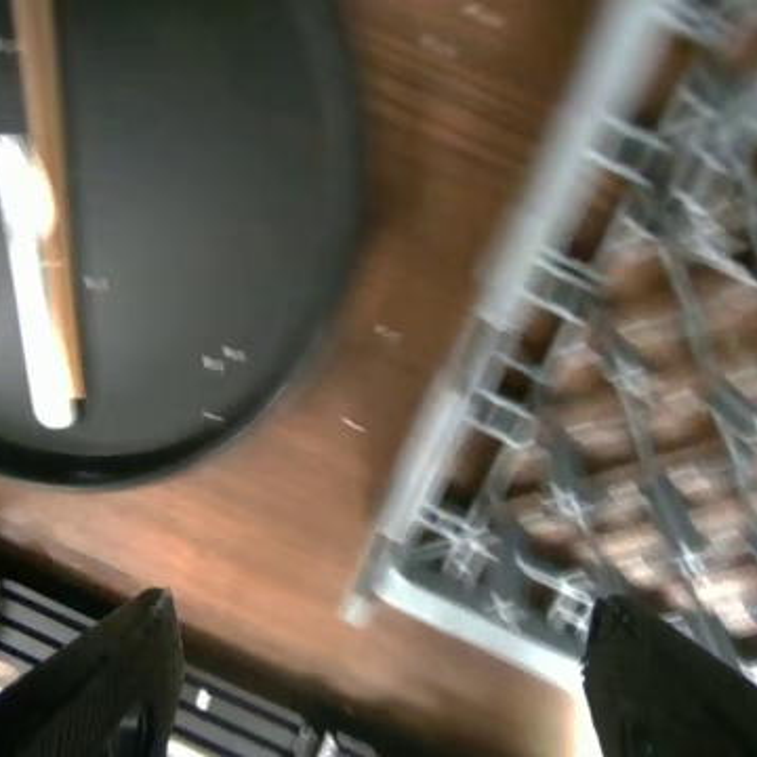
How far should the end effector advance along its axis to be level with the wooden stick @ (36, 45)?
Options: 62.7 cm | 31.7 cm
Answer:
31.7 cm
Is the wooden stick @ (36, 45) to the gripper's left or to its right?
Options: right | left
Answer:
left
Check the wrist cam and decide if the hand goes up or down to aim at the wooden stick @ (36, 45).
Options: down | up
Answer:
up
